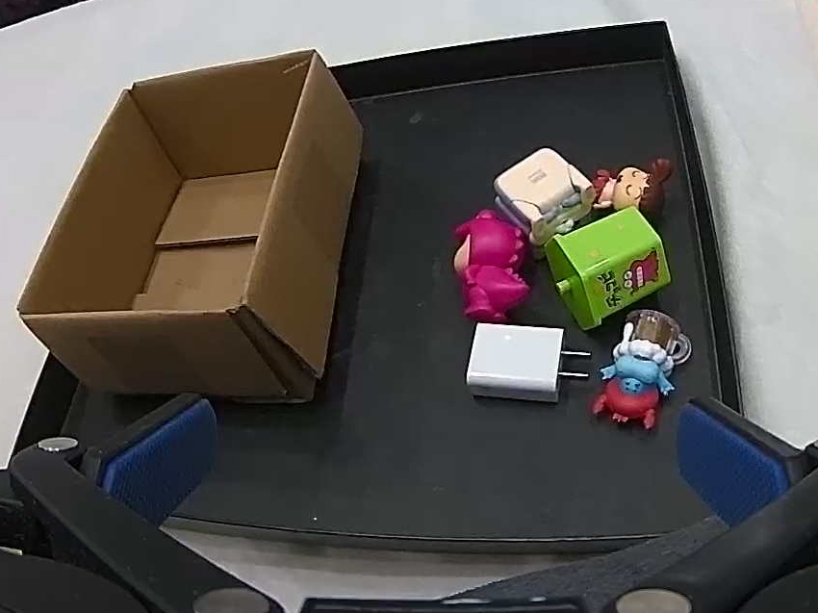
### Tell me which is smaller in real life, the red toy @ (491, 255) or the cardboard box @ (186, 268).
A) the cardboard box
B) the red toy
B)

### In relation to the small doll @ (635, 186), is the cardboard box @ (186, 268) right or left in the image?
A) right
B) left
B)

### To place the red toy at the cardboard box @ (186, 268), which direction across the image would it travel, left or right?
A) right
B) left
B)

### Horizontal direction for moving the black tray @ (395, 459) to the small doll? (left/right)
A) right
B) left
A)

